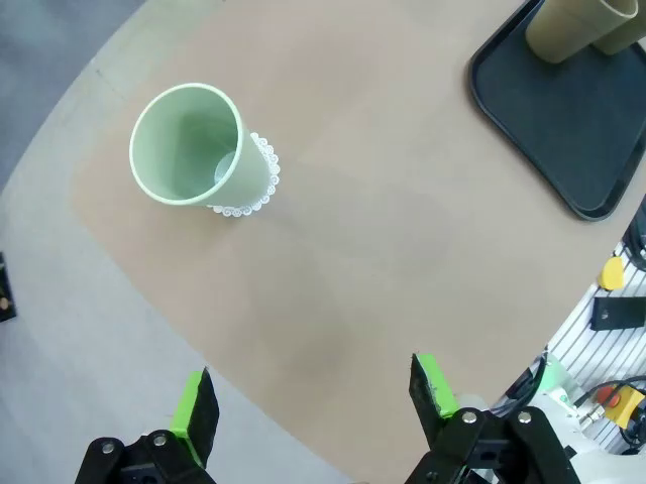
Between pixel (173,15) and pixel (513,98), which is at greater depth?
Pixel (173,15)
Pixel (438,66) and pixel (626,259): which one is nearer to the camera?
Pixel (438,66)
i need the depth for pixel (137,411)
~129.5 cm
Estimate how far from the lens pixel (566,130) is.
~36.9 cm
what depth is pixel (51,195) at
~127.7 cm
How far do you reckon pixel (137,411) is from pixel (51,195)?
~99.4 cm
